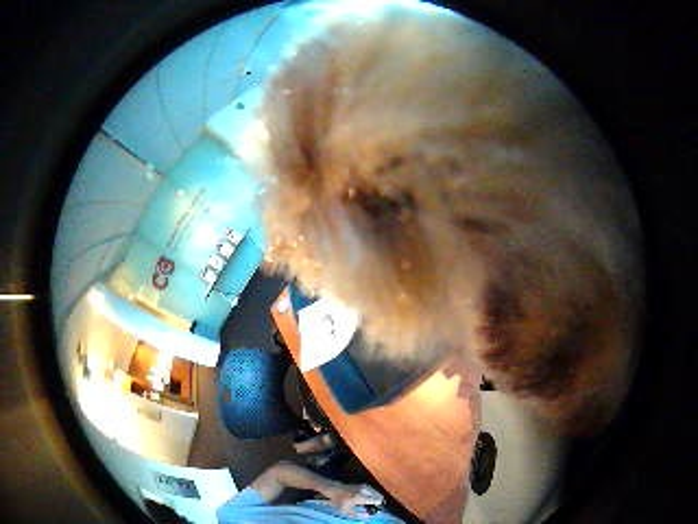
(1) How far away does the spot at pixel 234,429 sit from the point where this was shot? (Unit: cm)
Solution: Roughly 42.9 cm.
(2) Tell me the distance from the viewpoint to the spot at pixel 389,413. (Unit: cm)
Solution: Roughly 29.0 cm.
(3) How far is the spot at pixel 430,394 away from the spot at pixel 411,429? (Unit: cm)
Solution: Roughly 7.9 cm.
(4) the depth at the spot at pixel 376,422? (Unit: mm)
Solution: Roughly 294 mm.
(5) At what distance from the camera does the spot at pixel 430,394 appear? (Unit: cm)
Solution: Roughly 26.7 cm.
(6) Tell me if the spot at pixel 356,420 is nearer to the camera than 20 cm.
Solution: No.
